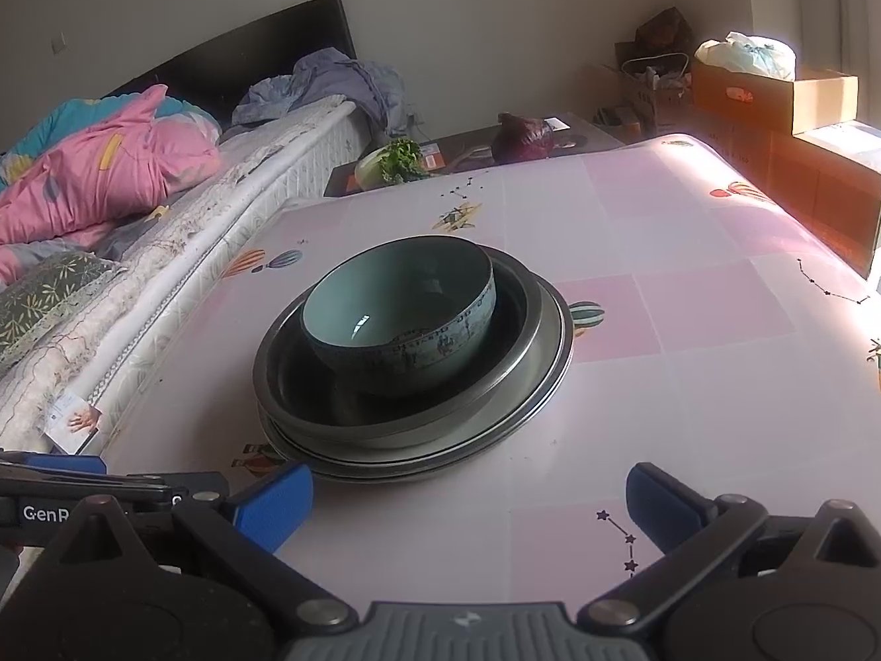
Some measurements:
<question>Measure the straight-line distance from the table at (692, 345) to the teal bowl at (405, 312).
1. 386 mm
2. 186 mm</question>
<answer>2.</answer>
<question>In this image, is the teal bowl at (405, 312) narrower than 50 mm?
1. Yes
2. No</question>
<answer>2.</answer>
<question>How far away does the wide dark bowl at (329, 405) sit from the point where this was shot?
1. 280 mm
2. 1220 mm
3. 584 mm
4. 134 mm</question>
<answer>1.</answer>
